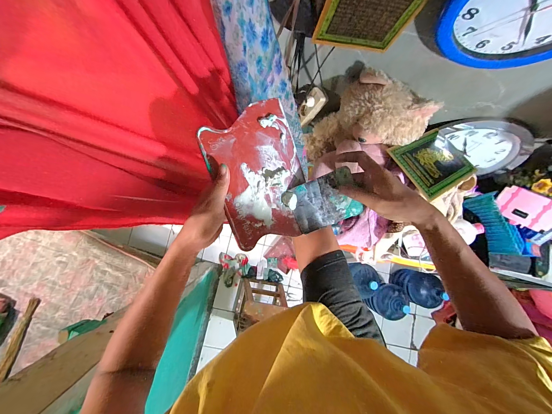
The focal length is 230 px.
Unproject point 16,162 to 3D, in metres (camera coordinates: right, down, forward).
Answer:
(-0.209, -0.036, 0.187)

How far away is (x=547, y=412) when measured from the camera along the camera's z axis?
0.19m

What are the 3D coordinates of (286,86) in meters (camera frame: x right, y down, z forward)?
(0.024, -0.275, 0.527)

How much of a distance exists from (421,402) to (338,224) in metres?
0.68

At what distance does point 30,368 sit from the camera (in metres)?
0.42

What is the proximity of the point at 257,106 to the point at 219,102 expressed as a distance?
12.8 cm

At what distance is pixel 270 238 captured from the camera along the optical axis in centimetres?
212.0

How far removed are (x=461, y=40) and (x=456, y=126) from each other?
14.99 inches

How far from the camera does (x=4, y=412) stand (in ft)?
1.05

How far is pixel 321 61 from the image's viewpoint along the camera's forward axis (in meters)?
0.65

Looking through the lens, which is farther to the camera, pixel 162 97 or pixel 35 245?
pixel 35 245

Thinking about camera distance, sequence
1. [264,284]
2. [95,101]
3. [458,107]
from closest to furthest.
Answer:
[95,101]
[458,107]
[264,284]

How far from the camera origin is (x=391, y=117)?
25.65 inches

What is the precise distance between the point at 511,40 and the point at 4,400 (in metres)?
1.10

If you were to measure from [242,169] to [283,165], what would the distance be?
67 mm

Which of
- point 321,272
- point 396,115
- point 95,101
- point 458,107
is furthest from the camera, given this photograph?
point 458,107

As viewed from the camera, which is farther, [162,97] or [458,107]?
[458,107]

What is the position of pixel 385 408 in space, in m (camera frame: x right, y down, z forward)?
(0.095, 0.175, 0.201)

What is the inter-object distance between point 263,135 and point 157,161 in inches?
6.04

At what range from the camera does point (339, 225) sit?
2.863ft

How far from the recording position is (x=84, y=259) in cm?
137.3

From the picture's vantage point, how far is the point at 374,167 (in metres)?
0.34

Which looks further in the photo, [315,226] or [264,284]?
[264,284]
